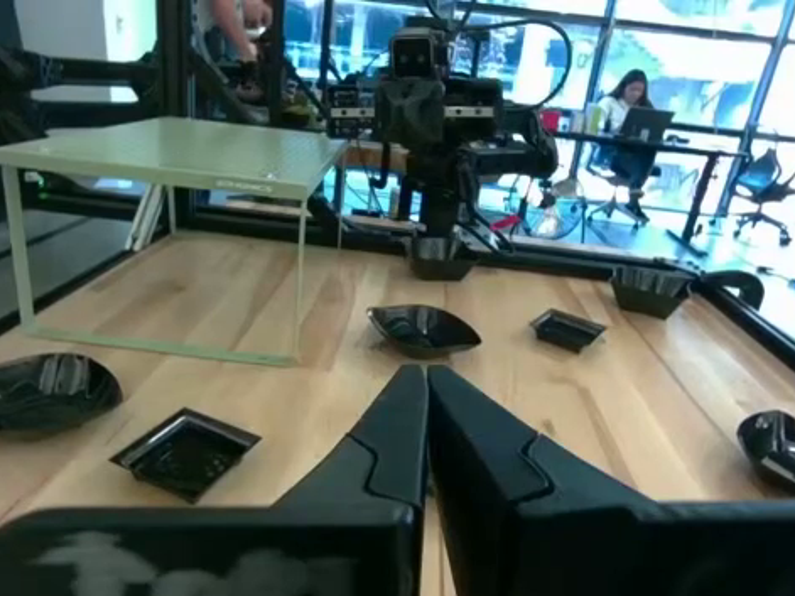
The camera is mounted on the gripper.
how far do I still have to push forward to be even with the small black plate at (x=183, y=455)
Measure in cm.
18
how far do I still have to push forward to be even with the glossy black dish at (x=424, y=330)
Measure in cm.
36
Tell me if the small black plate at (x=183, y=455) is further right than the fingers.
no
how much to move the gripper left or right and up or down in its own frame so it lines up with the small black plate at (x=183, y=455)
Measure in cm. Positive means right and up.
(-13, -14)
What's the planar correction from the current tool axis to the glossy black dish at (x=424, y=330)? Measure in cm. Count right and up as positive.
(2, -14)
